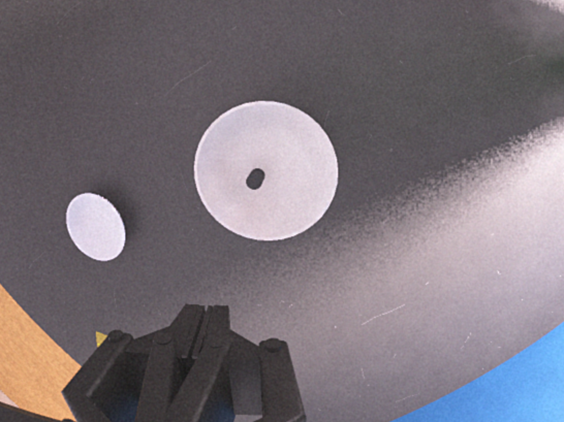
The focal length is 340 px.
Taking depth into account, the bowl at <283, 163> and the spot at pixel <113, 251> are 25 cm apart.
Seen from the camera, the bowl at <283, 163> lies at a depth of 36 cm.
From the viewpoint of this photo, the spot at pixel <113, 251> is 41 cm away.
As the crow flies, the cap at <255, 179> to the spot at pixel <456, 394> is 50 cm.
